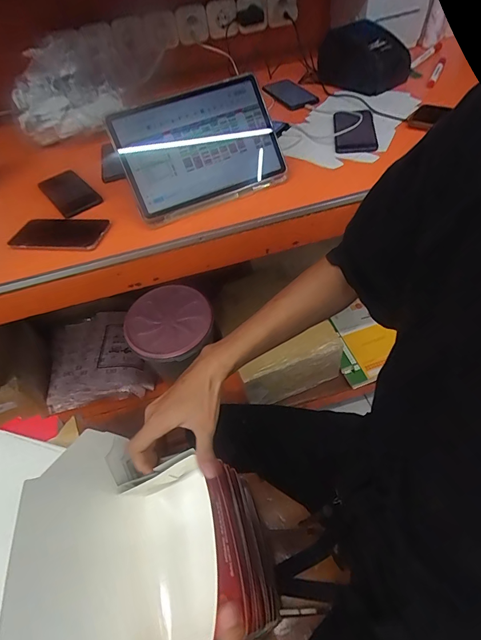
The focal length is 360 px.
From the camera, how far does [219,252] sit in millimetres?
574

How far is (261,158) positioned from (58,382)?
0.879 metres

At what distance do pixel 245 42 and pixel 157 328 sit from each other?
0.794 metres

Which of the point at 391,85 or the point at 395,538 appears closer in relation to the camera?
the point at 395,538

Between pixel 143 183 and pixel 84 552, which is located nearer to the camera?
pixel 84 552

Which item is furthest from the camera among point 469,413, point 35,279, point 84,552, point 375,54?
point 375,54

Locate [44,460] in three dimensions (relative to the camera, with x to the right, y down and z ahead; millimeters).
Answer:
(-269, 193, 498)

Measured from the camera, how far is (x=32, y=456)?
503 millimetres

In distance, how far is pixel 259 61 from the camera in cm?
94.4

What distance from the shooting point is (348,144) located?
66.0cm

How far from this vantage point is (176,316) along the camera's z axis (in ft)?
3.325

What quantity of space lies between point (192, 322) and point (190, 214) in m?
0.452

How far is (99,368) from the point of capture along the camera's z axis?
108.7cm

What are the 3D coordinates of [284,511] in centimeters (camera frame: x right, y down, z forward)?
(7.5, 32.4, 61.2)

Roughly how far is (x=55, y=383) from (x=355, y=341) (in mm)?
907

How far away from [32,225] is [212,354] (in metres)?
0.378

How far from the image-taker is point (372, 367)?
3.473ft

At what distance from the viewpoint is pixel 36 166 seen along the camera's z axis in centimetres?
82.7

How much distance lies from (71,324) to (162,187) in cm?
82.4

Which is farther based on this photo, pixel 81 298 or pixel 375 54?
pixel 375 54

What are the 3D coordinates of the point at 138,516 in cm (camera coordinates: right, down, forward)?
(-14.5, 27.9, 51.4)

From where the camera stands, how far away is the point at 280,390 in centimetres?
100.3

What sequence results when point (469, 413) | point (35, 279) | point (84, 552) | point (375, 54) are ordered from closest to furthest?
point (469, 413) → point (84, 552) → point (35, 279) → point (375, 54)
